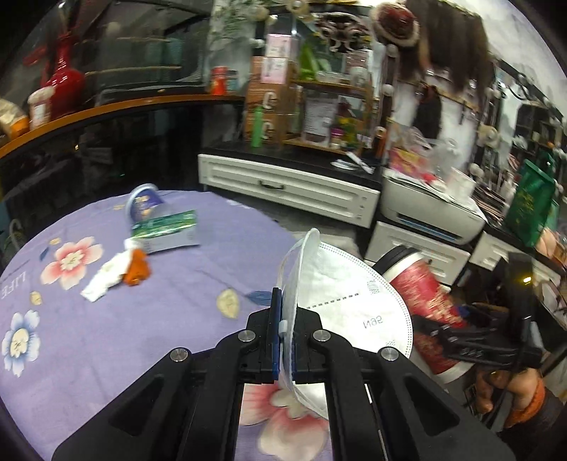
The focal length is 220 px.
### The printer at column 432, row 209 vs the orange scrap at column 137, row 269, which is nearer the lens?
the orange scrap

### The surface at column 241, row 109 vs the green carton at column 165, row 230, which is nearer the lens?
the green carton at column 165, row 230

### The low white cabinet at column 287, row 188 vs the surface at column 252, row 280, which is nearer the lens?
the surface at column 252, row 280

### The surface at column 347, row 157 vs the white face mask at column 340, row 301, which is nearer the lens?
the white face mask at column 340, row 301

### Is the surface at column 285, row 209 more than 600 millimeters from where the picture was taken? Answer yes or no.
yes

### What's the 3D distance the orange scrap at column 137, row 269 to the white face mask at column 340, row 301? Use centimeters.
28.5 centimeters

